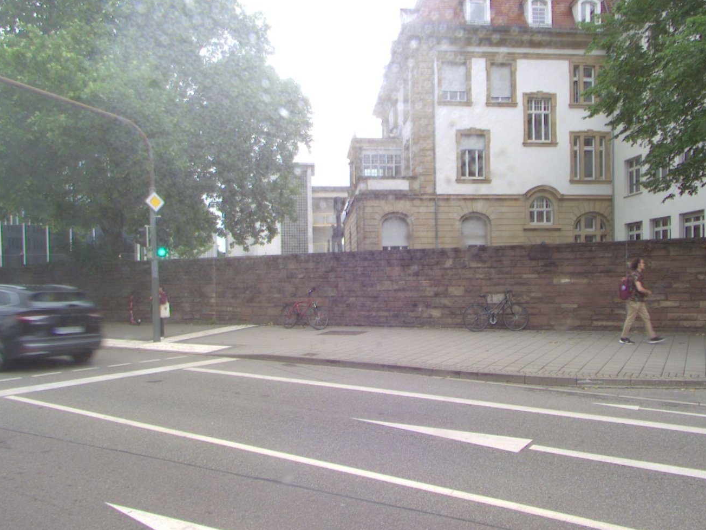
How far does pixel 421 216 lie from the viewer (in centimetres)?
3064

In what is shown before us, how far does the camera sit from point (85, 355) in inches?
439

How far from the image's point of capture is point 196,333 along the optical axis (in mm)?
16439

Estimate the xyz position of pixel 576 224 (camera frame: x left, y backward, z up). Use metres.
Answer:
(-13.33, -31.45, 2.30)

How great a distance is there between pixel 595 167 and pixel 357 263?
2175 cm

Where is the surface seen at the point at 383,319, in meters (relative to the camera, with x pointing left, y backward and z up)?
(-0.94, -16.11, -1.59)

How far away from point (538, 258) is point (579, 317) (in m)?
1.85

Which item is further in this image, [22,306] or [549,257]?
[549,257]

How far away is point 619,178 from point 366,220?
49.3 feet

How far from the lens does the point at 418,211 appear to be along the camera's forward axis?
30647 millimetres

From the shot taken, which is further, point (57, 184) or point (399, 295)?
point (57, 184)

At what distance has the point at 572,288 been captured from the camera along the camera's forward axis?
1388 centimetres

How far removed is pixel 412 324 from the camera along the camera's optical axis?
15698 millimetres

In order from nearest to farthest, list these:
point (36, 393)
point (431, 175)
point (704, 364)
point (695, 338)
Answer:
point (36, 393) < point (704, 364) < point (695, 338) < point (431, 175)

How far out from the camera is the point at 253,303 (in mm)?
18146

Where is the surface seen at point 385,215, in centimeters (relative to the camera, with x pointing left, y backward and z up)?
(-191, -3062, 274)

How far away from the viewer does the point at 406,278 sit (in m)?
15.8

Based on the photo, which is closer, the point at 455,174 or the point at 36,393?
the point at 36,393

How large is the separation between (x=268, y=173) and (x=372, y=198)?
7.40 metres

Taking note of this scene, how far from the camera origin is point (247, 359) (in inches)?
454

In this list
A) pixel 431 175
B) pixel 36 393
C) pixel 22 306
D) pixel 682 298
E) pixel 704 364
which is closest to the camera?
pixel 36 393

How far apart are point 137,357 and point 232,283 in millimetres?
6717

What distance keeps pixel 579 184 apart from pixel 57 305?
2917 cm
